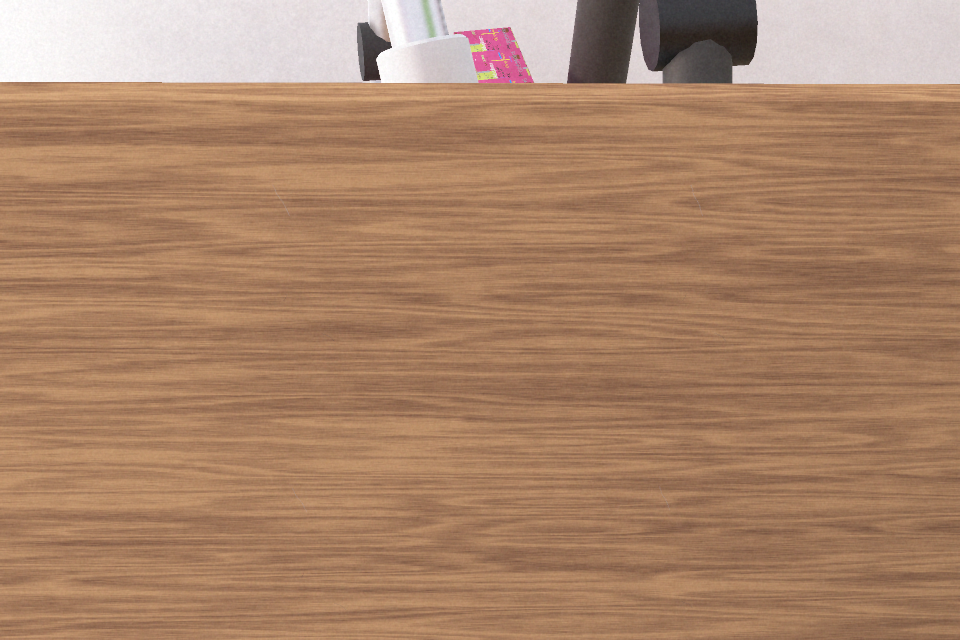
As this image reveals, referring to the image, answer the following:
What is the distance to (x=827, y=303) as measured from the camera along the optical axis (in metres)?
1.24

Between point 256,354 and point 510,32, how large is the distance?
717mm

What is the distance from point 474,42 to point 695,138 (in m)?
0.74

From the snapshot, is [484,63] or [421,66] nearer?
[421,66]

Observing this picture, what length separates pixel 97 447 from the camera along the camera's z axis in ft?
4.30

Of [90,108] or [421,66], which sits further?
[421,66]

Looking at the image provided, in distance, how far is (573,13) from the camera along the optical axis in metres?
2.29

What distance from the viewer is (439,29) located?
1.45m

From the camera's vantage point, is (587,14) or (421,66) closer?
(421,66)

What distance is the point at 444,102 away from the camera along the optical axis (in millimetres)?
1140

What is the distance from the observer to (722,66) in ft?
5.15

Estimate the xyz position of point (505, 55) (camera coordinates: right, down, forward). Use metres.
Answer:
(0.025, -0.258, 1.849)

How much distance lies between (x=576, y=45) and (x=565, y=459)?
0.61m

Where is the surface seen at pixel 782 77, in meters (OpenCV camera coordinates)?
(0.375, -0.301, 2.351)

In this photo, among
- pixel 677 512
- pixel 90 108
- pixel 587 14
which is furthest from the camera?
pixel 587 14

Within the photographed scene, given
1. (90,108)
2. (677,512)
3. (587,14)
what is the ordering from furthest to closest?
1. (587,14)
2. (677,512)
3. (90,108)

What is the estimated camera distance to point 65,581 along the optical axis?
1394mm

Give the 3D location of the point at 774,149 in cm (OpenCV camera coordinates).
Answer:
(18.1, -10.5, 116.7)

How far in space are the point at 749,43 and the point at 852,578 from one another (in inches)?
17.94

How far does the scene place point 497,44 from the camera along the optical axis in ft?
6.12

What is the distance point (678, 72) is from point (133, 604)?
613 mm

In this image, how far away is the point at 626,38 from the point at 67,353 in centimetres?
73.7

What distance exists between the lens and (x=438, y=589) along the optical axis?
1407mm
